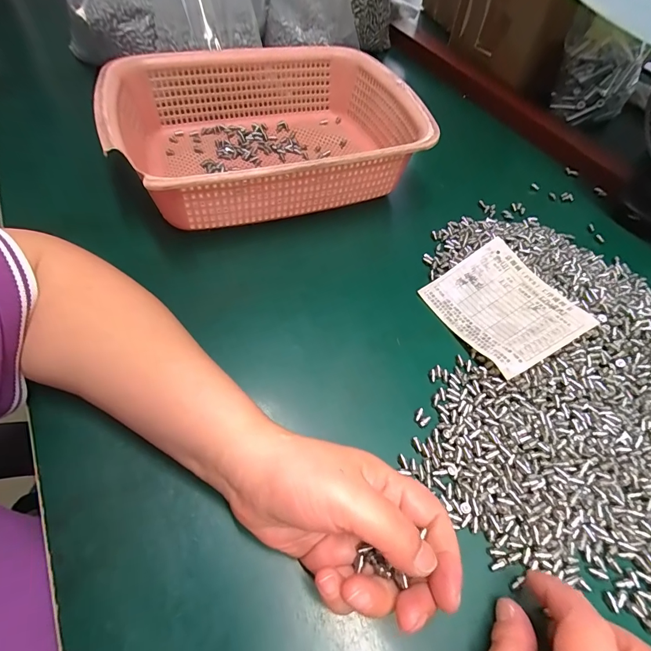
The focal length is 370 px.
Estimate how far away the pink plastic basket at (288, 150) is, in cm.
39.5
